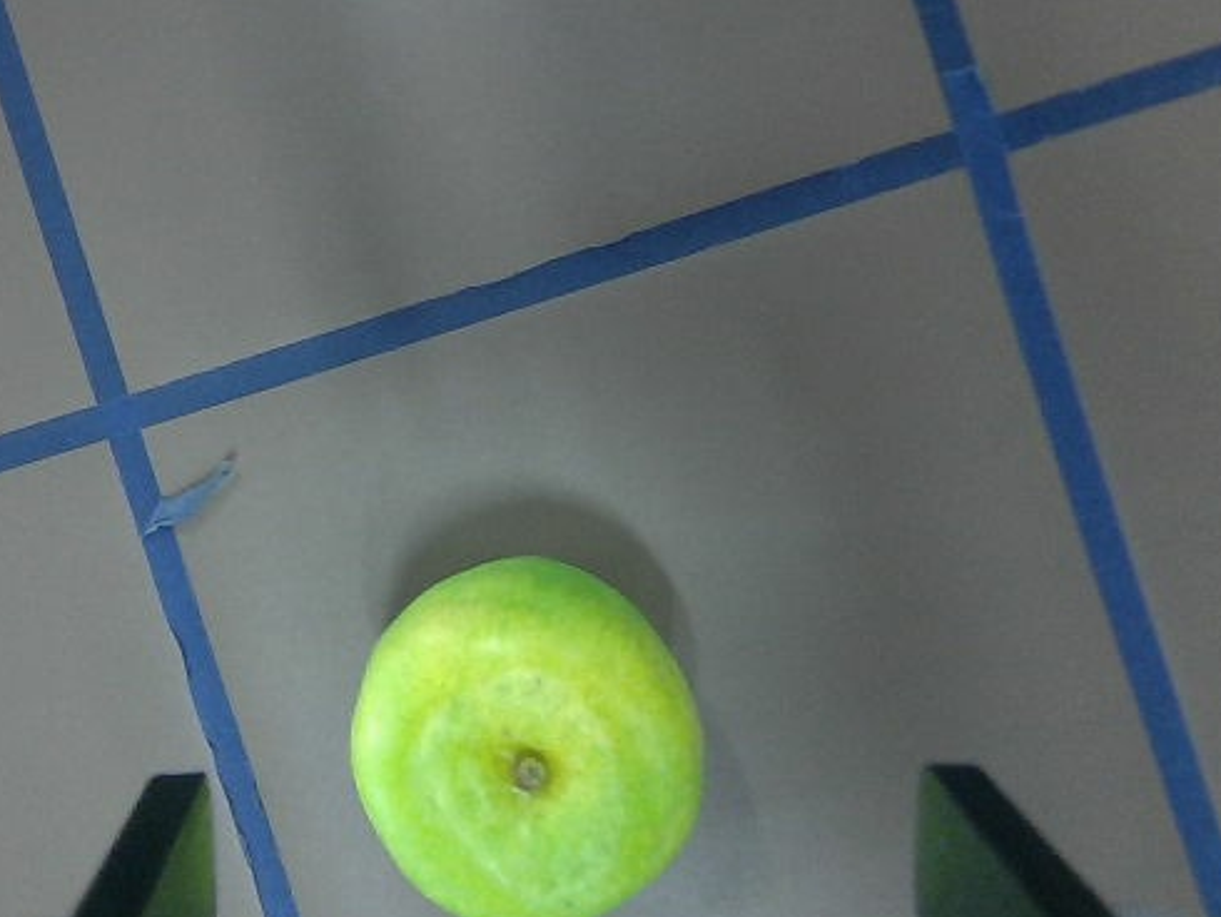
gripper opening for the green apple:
8 centimetres
